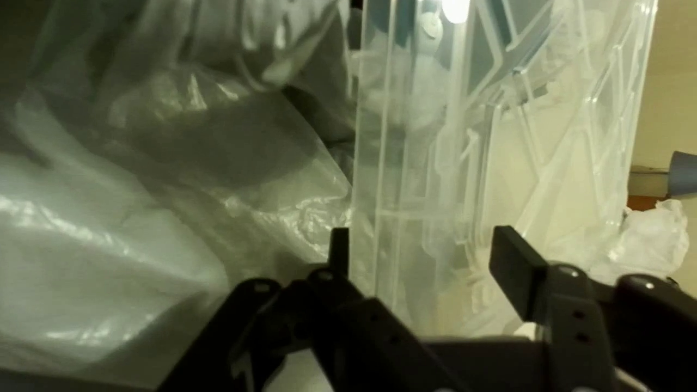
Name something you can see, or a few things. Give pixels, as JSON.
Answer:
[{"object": "lid", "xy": [493, 120]}]

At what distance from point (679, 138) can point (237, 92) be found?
2.640 meters

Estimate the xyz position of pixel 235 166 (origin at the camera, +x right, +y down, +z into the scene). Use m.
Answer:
(-0.045, -0.012, 0.158)

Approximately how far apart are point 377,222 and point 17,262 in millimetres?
99

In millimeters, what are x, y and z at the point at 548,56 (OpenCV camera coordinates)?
(106, -76, 215)

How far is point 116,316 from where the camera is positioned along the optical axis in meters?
0.108

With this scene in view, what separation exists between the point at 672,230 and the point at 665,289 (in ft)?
4.714

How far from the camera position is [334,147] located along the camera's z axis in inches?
8.50

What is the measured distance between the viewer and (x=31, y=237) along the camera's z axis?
9.4 cm

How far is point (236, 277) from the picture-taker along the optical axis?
14.5 centimetres

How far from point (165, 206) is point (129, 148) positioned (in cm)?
2.2

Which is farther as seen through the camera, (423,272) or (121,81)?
(423,272)

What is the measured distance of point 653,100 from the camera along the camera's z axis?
7.321 feet

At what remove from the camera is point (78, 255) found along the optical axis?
101 mm

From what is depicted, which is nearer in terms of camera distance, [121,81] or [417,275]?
[121,81]

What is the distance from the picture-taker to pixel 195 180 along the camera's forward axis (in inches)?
5.76

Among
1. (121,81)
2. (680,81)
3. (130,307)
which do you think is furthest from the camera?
(680,81)

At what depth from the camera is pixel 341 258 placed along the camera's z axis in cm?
13.4
